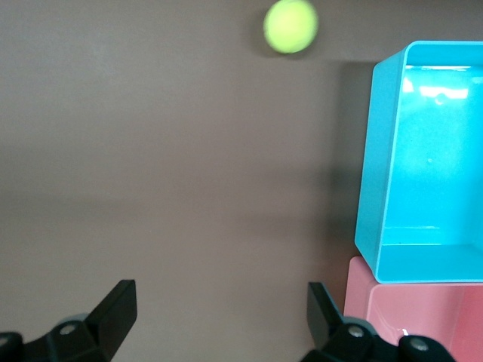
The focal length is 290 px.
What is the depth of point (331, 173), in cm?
46.9
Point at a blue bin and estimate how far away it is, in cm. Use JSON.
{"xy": [419, 228], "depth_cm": 50.1}
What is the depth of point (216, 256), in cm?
49.6
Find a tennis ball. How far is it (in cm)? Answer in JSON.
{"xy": [290, 23], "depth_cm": 37.3}
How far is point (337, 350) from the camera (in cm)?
9.4
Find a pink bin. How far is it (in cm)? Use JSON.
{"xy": [443, 312], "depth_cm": 54.0}
